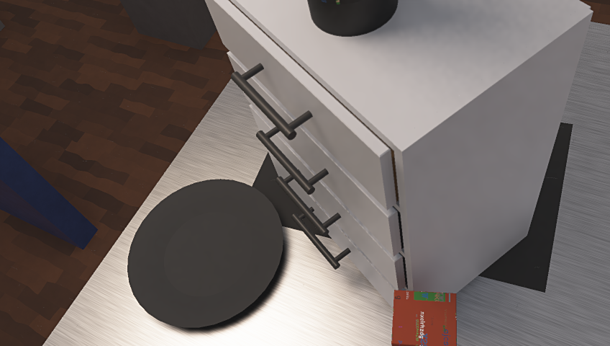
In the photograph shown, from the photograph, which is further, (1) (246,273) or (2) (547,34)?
(1) (246,273)

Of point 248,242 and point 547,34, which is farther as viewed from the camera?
point 248,242

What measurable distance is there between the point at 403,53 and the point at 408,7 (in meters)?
0.061

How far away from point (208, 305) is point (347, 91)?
0.512 m

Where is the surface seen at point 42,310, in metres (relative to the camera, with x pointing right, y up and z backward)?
(-0.906, -0.473, -1.970)

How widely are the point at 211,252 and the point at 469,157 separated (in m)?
0.530

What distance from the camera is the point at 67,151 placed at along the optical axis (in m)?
2.358

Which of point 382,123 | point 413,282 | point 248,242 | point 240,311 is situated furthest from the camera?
point 248,242

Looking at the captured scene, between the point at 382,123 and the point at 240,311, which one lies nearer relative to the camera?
the point at 382,123

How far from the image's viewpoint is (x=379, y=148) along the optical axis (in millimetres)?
485

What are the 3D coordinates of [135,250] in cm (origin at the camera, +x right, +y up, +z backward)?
(-28.6, -13.0, -96.2)

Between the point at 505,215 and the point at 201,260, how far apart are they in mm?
487

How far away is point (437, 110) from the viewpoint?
47.9 cm

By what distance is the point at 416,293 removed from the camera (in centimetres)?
65.6

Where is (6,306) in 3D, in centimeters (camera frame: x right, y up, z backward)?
(-105.1, -46.9, -200.6)

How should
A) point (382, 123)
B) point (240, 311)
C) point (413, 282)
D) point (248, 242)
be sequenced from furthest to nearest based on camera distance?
1. point (248, 242)
2. point (240, 311)
3. point (413, 282)
4. point (382, 123)

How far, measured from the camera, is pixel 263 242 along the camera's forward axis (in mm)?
935

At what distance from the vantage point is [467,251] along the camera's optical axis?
0.742m

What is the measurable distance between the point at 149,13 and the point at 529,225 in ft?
6.828

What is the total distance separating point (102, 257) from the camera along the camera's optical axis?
80.37 inches

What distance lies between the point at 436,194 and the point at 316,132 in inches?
5.50

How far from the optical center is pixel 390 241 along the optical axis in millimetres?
616

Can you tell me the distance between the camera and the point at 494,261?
852 millimetres
